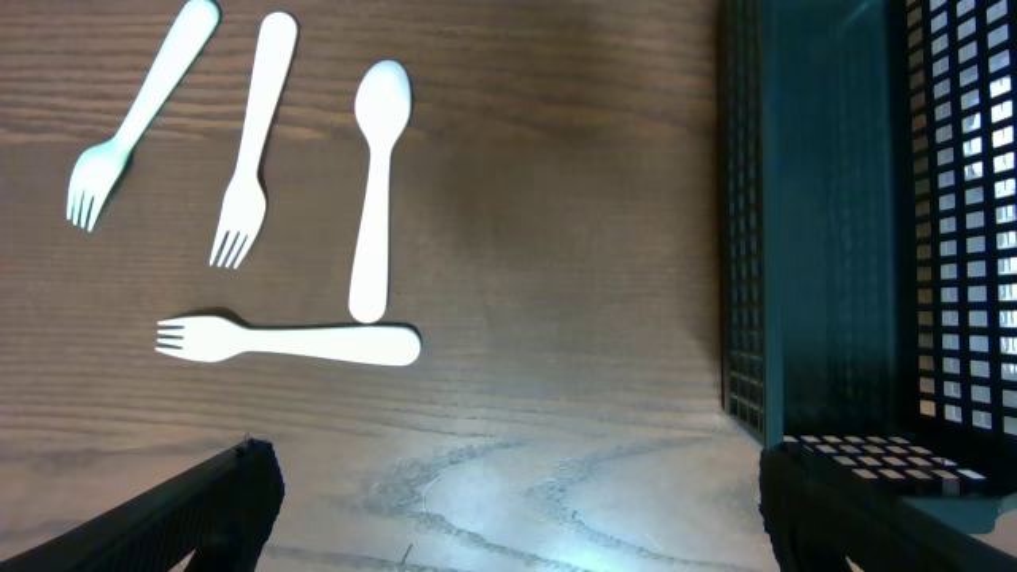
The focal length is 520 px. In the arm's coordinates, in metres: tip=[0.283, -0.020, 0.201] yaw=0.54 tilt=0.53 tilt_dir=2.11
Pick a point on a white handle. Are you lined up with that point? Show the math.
White handle: at (170, 70)
Where the gripper would land: (509, 372)
Offset right in the picture ≈ -0.211 m
Offset up in the picture ≈ 0.183 m
Picture right, in the arm's axes = (cos(yaw), sin(yaw)) = (cos(0.54), sin(0.54)) = (0.858, 0.514)
Picture up, in the arm's axes = (-sin(yaw), cos(yaw)) = (-0.514, 0.858)
Move = offset right × picture right + offset up × picture up = -0.211 × (0.858, 0.514) + 0.183 × (-0.514, 0.858) = (-0.275, 0.049) m
Target = tip + move = (0.283, -0.020) + (-0.275, 0.049) = (0.008, 0.029) m
Distance to move = √((-0.275)² + 0.049²) = 0.279 m
Lined up (within 0.02 m)? 0.279 ≥ 0.02, so no
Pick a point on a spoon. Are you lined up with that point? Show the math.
Spoon: at (383, 102)
Where the gripper would land: (509, 372)
Offset right in the picture ≈ -0.077 m
Offset up in the picture ≈ 0.163 m
Picture right, in the arm's axes = (cos(yaw), sin(yaw)) = (cos(0.54), sin(0.54)) = (0.858, 0.514)
Picture up, in the arm's axes = (-sin(yaw), cos(yaw)) = (-0.514, 0.858)
Move = offset right × picture right + offset up × picture up = -0.077 × (0.858, 0.514) + 0.163 × (-0.514, 0.858) = (-0.150, 0.100) m
Target = tip + move = (0.283, -0.020) + (-0.150, 0.100) = (0.133, 0.080) m
Distance to move = √((-0.150)² + 0.100²) = 0.180 m
Lined up (within 0.02 m)? 0.180 ≥ 0.02, so no
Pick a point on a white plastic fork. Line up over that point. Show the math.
White plastic fork: at (199, 339)
Where the gripper would land: (509, 372)
Offset right in the picture ≈ -0.186 m
Offset up in the picture ≈ 0.018 m
Picture right, in the arm's axes = (cos(yaw), sin(yaw)) = (cos(0.54), sin(0.54)) = (0.858, 0.514)
Picture up, in the arm's axes = (-sin(yaw), cos(yaw)) = (-0.514, 0.858)
Move = offset right × picture right + offset up × picture up = -0.186 × (0.858, 0.514) + 0.018 × (-0.514, 0.858) = (-0.169, -0.080) m
Target = tip + move = (0.283, -0.020) + (-0.169, -0.080) = (0.114, -0.100) m
Distance to move = √((-0.169)² + (-0.080)²) = 0.187 m
Already lined up (within 0.02 m)? 0.187 ≥ 0.02, so no
